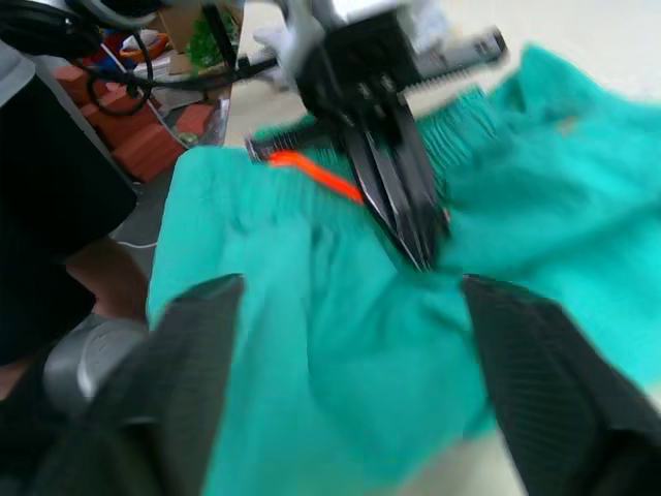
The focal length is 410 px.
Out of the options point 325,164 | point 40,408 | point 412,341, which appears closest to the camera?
point 412,341

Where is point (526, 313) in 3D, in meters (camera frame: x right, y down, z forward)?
(0.037, 0.012, 0.074)

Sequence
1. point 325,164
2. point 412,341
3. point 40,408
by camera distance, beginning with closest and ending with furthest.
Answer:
1. point 412,341
2. point 325,164
3. point 40,408

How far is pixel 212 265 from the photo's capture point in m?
0.176

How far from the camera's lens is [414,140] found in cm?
17.3

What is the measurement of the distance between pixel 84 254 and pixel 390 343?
0.762 meters

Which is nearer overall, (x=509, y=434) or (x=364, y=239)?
(x=509, y=434)

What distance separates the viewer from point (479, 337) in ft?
0.310

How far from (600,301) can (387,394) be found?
8.2cm

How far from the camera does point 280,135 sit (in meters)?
0.181

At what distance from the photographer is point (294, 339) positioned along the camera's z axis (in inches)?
5.99

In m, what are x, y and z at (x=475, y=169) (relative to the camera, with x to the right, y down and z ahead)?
(0.073, -0.038, 0.197)

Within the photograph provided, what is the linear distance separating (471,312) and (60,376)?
0.355 metres

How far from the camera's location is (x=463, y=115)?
22.3 cm

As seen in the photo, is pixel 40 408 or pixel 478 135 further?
pixel 40 408

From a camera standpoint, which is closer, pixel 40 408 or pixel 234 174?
pixel 234 174

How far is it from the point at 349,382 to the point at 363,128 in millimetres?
104

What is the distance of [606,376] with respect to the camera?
0.062 metres

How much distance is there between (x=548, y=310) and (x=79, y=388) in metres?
0.356

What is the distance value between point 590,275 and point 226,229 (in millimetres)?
152

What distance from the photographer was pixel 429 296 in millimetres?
157

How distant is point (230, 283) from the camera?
101mm

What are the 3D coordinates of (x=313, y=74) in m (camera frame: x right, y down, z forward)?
(-0.006, -0.072, 0.166)
